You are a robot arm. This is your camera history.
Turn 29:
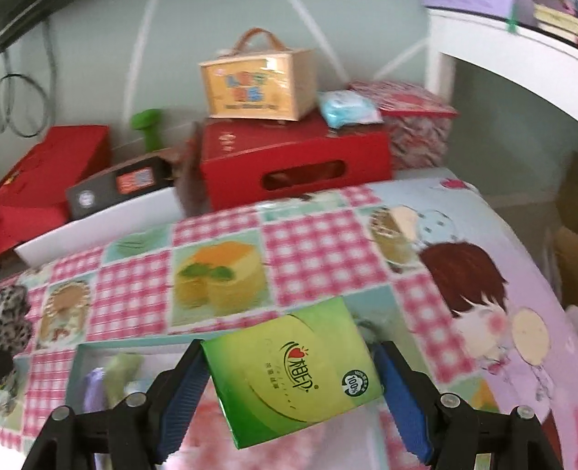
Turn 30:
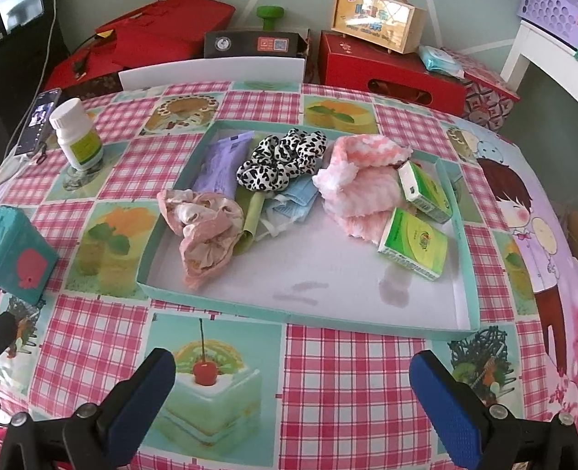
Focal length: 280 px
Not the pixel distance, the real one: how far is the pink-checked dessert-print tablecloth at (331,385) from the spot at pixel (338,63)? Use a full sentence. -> The Euclidean distance from the pink-checked dessert-print tablecloth at (331,385) to the spot at pixel (338,63) measures 55.8 cm.
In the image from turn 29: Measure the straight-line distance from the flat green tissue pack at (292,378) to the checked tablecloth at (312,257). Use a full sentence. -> The direct distance between the flat green tissue pack at (292,378) and the checked tablecloth at (312,257) works out to 22.6 cm.
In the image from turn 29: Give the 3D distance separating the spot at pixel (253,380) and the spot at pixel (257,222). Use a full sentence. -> The segment joining the spot at pixel (253,380) and the spot at pixel (257,222) has a length of 28.3 cm.
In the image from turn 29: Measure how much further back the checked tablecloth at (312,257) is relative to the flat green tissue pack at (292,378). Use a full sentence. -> The depth gap between the flat green tissue pack at (292,378) and the farther checked tablecloth at (312,257) is 22.3 cm.
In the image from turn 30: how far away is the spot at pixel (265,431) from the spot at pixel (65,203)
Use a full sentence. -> In the real scene, the spot at pixel (65,203) and the spot at pixel (265,431) are separated by 36.0 cm, point to point.
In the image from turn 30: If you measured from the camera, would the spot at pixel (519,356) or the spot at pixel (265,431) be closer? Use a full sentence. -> Between the spot at pixel (519,356) and the spot at pixel (265,431), the one that comes first in depth is the spot at pixel (265,431).
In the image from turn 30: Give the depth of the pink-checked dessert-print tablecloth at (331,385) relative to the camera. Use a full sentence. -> Along the camera's viewing axis, the pink-checked dessert-print tablecloth at (331,385) is 18.8 cm out.
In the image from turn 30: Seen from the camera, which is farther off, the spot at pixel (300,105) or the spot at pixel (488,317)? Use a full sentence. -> Between the spot at pixel (300,105) and the spot at pixel (488,317), the object deeper in the scene is the spot at pixel (300,105).
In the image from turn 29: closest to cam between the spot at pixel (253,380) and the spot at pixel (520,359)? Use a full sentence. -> Of the two, the spot at pixel (253,380) and the spot at pixel (520,359), the one nearest the camera is the spot at pixel (253,380).
